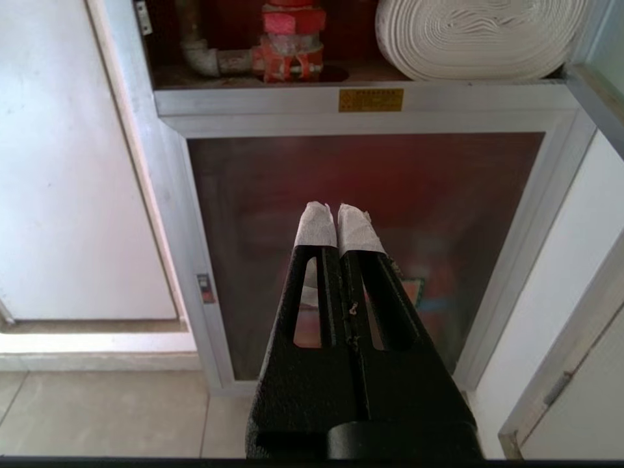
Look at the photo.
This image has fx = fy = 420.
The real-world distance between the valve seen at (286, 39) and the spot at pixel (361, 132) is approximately 17.1 centimetres.
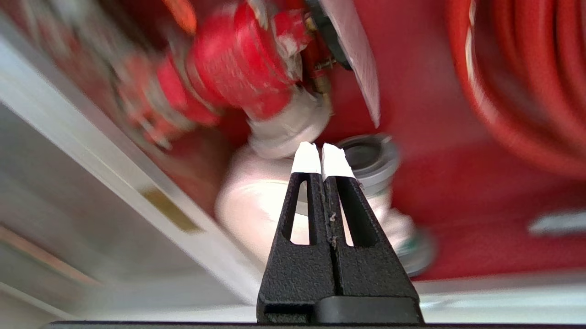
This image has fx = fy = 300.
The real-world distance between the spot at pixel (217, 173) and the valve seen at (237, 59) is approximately 22.4 centimetres.
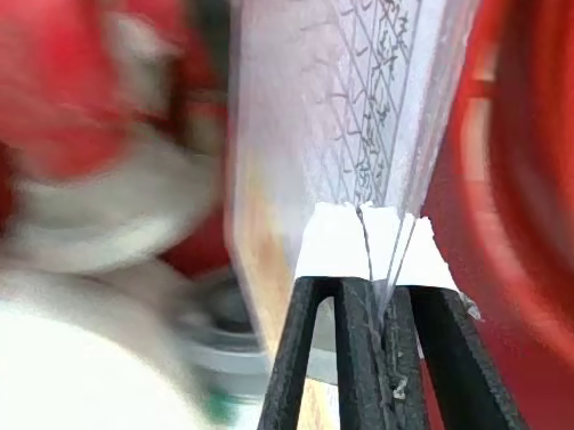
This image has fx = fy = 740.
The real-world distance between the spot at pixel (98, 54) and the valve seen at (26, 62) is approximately 3.1 centimetres.
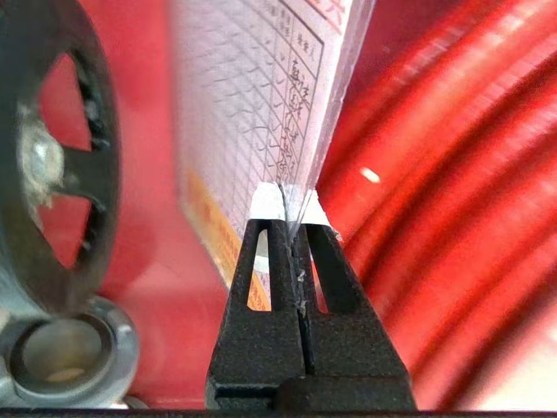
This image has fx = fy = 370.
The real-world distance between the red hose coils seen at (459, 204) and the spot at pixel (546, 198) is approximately 2.7 centimetres.
